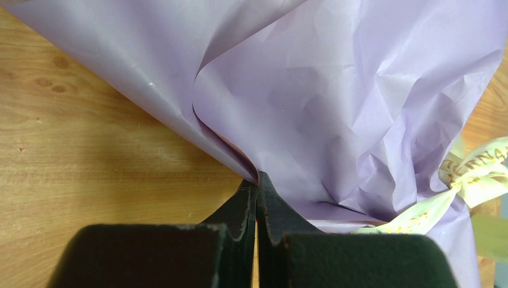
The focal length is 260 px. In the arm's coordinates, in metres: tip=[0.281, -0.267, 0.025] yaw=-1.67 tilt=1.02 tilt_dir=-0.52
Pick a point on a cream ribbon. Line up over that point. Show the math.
Cream ribbon: at (475, 174)
Spot straight below the gripper: (241, 173)
Gap right in the picture ≈ 0.143 m
Gap up in the picture ≈ 0.000 m
Picture right, in the arm's axes = (cos(yaw), sin(yaw)) = (cos(-1.67), sin(-1.67)) = (-0.099, -0.995)
Picture up, in the arm's axes = (-sin(yaw), cos(yaw)) = (0.995, -0.099)
Move = gap right × picture right + gap up × picture up = 0.143 × (-0.099, -0.995) + 0.000 × (0.995, -0.099) = (-0.014, -0.142) m
Goal = tip + move = (0.281, -0.267) + (-0.014, -0.142) = (0.267, -0.409) m
Distance to move = √((-0.014)² + (-0.142)²) = 0.143 m
Lined up already (within 0.02 m)? 0.143 ≥ 0.02, so no
